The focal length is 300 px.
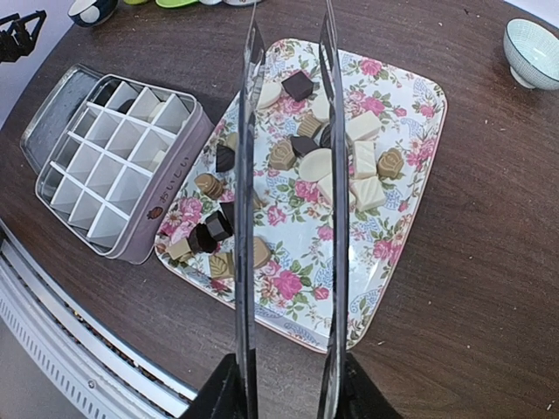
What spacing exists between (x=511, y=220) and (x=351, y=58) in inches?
9.87

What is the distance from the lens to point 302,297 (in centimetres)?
25.3

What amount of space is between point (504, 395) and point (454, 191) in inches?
8.63

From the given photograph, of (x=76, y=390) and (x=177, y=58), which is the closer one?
(x=76, y=390)

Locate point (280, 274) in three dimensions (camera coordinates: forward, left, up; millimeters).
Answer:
(261, 3, -60)

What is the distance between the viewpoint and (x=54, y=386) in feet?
0.843

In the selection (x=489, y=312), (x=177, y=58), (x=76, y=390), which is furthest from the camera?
(x=177, y=58)

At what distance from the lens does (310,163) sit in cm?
26.7

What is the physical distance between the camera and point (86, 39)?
0.454 m

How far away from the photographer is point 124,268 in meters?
0.293

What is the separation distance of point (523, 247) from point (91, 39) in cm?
77.5

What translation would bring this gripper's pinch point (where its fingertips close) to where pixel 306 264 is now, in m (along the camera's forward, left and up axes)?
(0.168, -0.018, 0.003)

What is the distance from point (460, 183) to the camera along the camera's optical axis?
0.265 metres

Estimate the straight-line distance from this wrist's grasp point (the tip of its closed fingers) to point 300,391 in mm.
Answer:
181

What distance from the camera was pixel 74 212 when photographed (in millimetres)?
266

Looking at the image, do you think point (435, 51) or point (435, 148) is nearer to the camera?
point (435, 148)

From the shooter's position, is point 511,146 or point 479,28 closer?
point 511,146

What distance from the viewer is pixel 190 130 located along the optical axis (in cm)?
27.3

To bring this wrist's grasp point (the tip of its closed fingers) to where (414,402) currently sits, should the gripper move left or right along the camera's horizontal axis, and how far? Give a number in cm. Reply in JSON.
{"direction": "right", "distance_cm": 11.8}

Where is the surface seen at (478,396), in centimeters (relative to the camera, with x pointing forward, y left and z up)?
(20.1, -18.7, -18.2)

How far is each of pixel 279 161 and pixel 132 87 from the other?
0.224 metres

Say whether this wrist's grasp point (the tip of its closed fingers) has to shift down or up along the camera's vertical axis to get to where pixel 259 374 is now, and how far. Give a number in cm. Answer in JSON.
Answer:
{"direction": "down", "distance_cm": 9.9}

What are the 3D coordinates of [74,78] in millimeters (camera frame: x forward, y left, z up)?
(412, 381, 235)

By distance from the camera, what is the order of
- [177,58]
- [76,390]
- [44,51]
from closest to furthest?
[76,390], [177,58], [44,51]

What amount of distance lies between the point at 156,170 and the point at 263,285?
0.468ft

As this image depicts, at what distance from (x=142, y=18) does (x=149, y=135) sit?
0.338 meters

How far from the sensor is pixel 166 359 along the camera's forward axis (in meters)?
0.258
